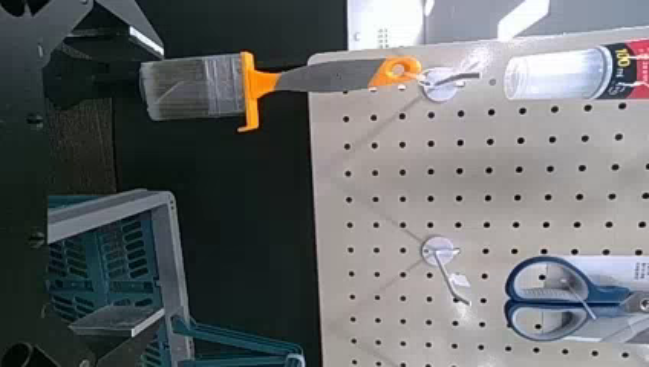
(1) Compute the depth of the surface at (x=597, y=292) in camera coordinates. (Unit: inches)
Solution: 10.2
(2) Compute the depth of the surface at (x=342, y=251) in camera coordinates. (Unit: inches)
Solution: 14.9
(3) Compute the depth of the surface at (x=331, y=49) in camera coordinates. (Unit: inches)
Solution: 14.7
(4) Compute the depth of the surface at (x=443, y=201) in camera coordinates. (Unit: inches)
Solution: 13.8
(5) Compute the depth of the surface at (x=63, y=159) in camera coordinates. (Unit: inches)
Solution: 15.4
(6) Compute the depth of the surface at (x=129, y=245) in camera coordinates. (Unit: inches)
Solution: 11.8
